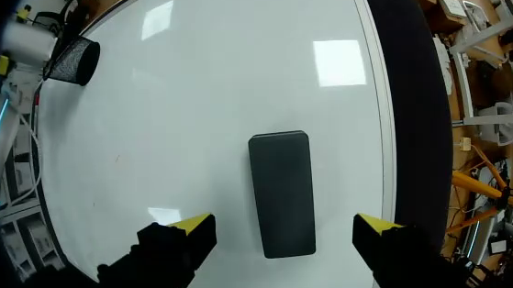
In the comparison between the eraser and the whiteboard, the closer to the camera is the eraser.
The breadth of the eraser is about 4.6 centimetres.
